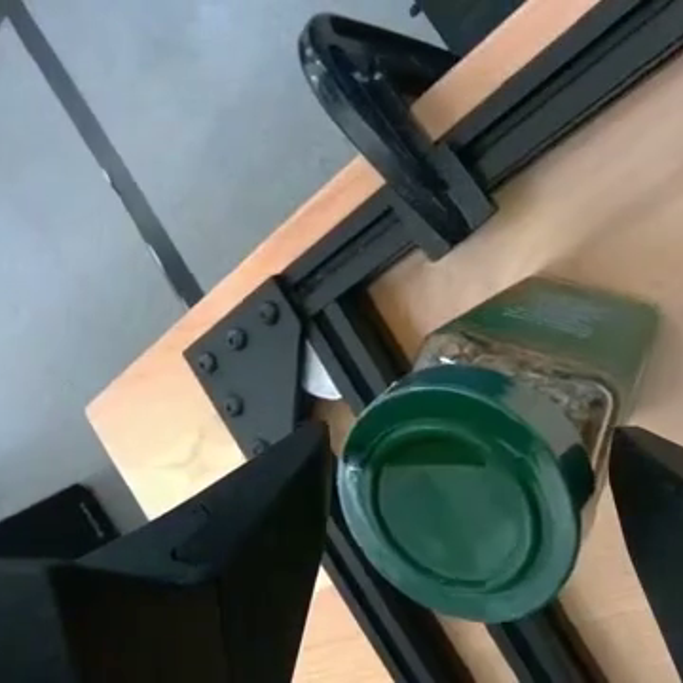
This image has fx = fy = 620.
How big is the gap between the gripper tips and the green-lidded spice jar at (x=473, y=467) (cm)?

Approx. 1.7 cm.

